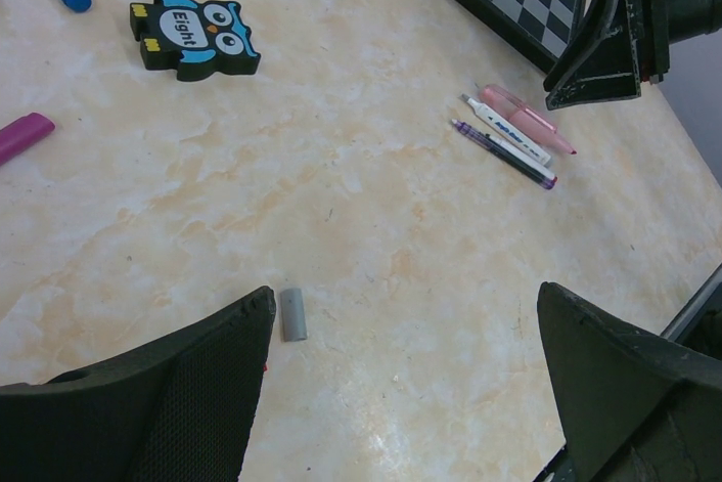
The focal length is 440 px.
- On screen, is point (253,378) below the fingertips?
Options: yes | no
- yes
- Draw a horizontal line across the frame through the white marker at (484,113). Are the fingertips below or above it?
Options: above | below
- below
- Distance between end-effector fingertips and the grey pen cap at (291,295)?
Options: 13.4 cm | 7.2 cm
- 13.4 cm
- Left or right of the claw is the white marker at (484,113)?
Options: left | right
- right
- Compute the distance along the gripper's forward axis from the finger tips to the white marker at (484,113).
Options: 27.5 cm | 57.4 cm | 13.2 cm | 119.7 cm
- 27.5 cm
